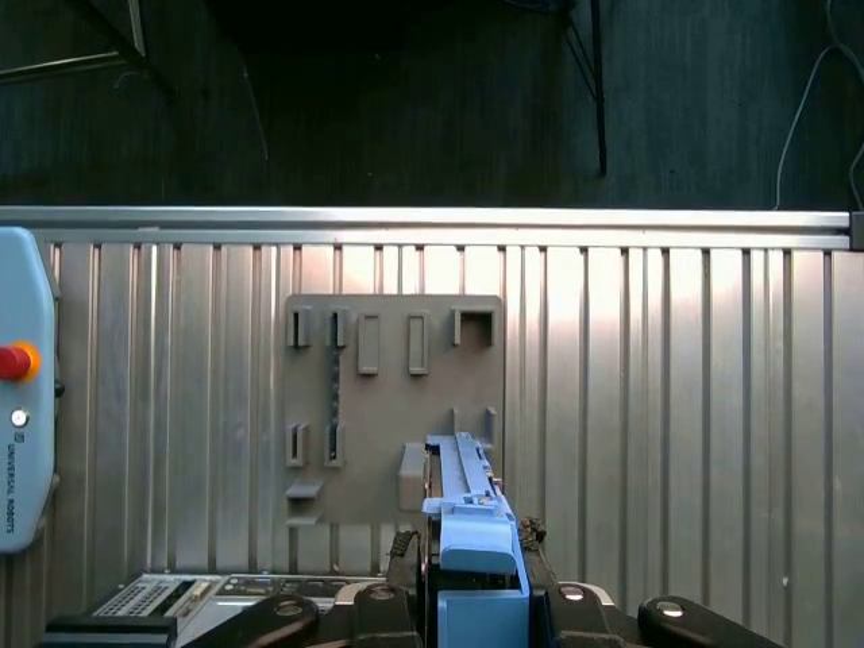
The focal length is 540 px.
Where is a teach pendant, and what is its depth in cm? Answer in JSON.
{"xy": [20, 392], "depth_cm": 47.3}
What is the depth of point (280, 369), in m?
0.516
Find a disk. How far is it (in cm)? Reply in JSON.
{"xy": [462, 492], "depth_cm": 16.1}
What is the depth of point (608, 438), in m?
0.514
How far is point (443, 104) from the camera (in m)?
1.344
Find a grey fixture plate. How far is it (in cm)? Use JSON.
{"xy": [390, 405], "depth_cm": 50.3}
